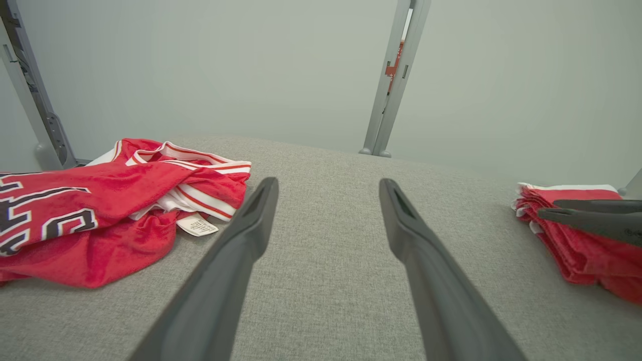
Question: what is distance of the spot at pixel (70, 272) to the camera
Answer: 0.173 m

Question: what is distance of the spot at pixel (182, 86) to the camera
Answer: 0.689 m

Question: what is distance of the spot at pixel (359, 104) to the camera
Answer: 0.711 m

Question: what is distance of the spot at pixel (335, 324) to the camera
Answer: 0.185 m

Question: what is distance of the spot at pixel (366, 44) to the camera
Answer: 0.631 m

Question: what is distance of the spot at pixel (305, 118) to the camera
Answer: 0.735 m

